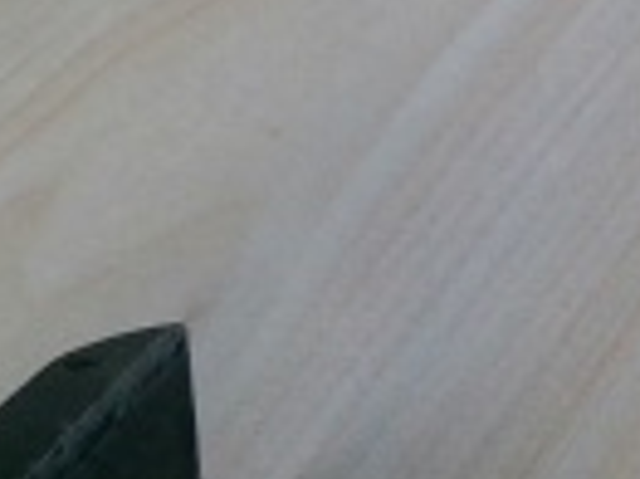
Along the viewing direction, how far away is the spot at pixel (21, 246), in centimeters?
13.8
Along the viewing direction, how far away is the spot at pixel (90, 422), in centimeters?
8.1
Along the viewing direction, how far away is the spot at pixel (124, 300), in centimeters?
13.3
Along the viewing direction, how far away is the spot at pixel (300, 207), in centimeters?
13.5
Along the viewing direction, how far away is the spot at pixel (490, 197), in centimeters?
13.1
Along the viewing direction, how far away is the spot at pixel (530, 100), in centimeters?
13.7
